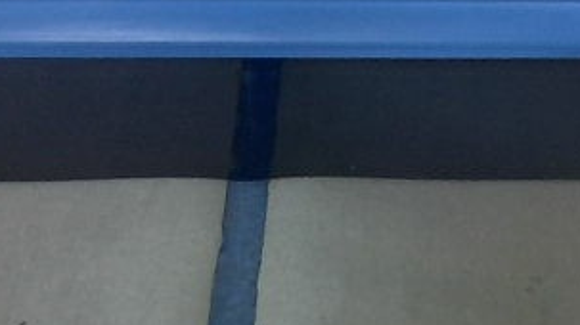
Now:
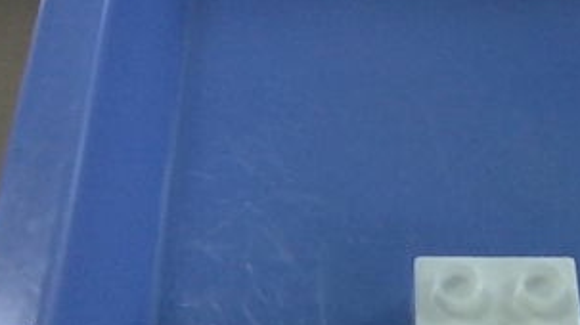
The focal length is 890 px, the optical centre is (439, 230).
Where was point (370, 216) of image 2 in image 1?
out of view
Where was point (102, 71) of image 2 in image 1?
out of view
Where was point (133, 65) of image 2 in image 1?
out of view
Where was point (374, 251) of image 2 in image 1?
out of view
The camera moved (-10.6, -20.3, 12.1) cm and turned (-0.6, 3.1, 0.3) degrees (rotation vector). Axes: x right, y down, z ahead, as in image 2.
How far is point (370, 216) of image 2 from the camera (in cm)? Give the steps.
Match in image 1: out of view, so can't triangulate
Depth by eye: about 19.9 cm
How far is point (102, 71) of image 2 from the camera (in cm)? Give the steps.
Match in image 1: out of view, so can't triangulate
Depth by eye: about 18.2 cm
